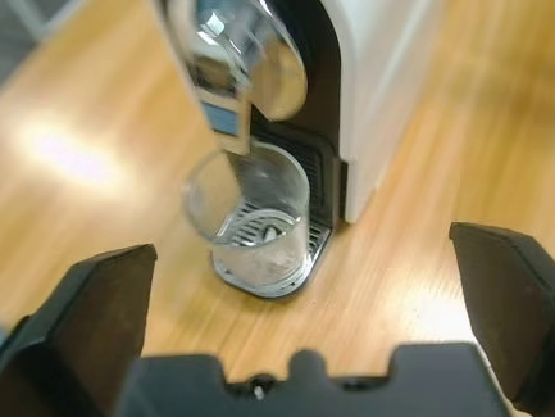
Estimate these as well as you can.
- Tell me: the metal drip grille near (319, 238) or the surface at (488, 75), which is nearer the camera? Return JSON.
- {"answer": "metal drip grille near (319, 238)"}
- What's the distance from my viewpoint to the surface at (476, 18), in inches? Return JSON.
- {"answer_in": 16.9}
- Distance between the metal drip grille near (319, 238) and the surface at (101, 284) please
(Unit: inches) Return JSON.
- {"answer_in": 8.5}
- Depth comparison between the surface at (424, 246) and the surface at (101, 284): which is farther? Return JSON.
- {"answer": "surface at (424, 246)"}
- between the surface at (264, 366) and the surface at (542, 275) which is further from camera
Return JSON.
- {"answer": "surface at (264, 366)"}
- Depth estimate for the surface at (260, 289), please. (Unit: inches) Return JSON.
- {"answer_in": 11.0}
